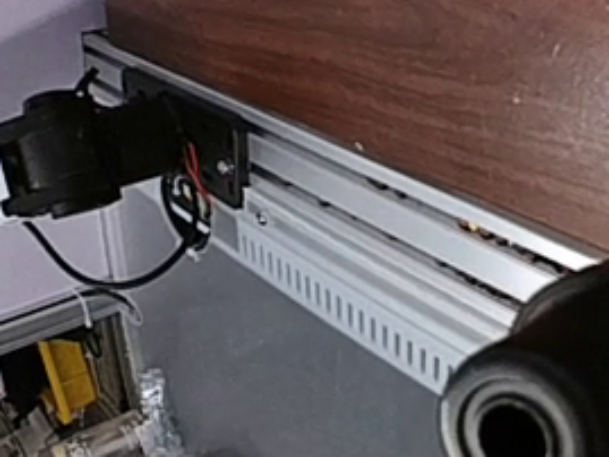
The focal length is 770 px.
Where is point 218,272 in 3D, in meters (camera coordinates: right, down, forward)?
(-0.071, 0.036, 0.635)

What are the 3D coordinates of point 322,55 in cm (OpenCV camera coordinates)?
(1.0, -10.2, 44.7)

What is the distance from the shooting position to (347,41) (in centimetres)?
42.4

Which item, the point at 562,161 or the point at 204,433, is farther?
the point at 204,433

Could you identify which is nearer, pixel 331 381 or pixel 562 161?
pixel 562 161

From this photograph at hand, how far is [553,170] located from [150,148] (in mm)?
339

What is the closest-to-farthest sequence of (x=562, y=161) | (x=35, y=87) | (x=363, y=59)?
(x=562, y=161), (x=363, y=59), (x=35, y=87)

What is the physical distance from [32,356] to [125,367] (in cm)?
21.4

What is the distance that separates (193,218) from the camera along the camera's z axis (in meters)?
0.64

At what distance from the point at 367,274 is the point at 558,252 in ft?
0.48

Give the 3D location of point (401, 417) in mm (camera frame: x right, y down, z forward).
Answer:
(60, 122, 484)

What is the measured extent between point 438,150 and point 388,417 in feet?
0.65

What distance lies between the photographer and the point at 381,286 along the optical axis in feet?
1.51

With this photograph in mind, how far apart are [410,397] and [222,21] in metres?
0.28

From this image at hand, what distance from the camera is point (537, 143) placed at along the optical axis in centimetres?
33.6

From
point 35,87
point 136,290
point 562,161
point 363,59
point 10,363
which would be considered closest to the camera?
point 562,161

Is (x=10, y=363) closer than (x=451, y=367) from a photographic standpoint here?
No

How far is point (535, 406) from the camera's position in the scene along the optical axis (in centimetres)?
7.0

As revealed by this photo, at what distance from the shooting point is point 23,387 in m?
1.10

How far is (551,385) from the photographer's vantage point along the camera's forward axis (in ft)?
0.23

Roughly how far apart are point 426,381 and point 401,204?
0.358 ft

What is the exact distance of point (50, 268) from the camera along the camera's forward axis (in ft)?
2.72

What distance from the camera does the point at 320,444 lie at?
58.9 cm
